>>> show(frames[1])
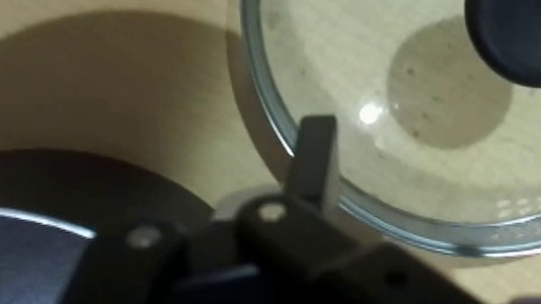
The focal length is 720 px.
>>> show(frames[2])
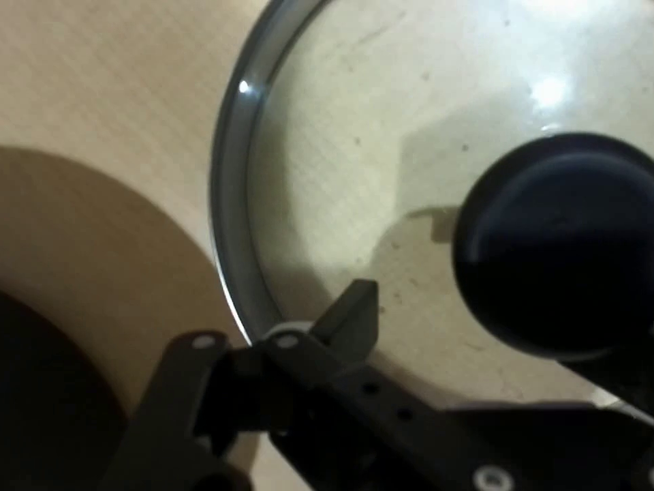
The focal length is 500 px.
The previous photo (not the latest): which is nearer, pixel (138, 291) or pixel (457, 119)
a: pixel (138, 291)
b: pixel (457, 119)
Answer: a
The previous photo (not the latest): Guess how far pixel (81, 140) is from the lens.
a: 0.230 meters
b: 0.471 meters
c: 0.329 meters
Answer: c
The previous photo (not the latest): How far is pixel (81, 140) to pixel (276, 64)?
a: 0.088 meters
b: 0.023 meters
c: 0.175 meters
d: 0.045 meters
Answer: a
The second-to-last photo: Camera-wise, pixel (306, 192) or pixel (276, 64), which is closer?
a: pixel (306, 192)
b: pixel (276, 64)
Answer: a
